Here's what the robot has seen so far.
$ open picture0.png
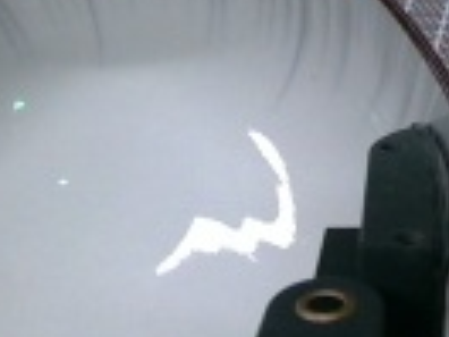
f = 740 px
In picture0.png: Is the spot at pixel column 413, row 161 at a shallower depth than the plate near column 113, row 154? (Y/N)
Y
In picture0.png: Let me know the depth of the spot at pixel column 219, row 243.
Roughly 15.5 cm from the viewpoint.
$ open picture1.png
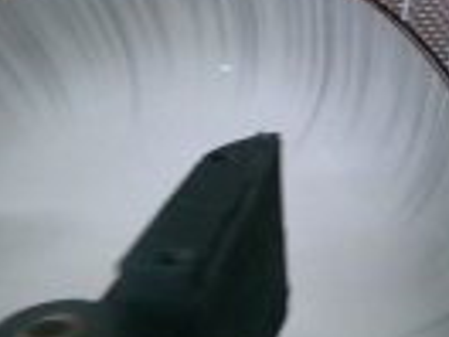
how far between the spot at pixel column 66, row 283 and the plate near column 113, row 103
Just about 4.1 cm.
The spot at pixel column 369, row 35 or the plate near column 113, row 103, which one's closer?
Looks like the spot at pixel column 369, row 35.
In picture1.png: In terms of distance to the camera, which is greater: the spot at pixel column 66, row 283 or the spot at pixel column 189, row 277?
I'd go with the spot at pixel column 66, row 283.
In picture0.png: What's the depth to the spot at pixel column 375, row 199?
I'd estimate 8.2 cm.
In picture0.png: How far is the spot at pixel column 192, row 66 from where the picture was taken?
About 15.6 cm from the camera.
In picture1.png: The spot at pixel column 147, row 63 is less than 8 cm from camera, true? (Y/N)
N
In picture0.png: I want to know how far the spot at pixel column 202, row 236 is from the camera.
Approximately 15.8 cm.
